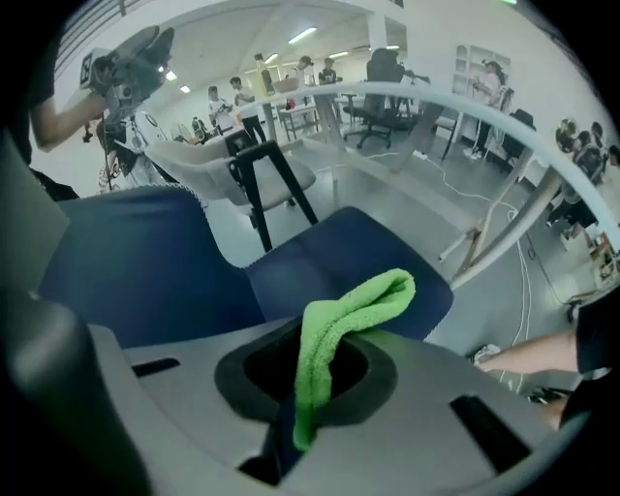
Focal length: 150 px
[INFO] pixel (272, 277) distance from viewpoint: 33.1 centimeters
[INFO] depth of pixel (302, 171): 53.3 centimeters
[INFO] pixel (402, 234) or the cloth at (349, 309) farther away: pixel (402, 234)
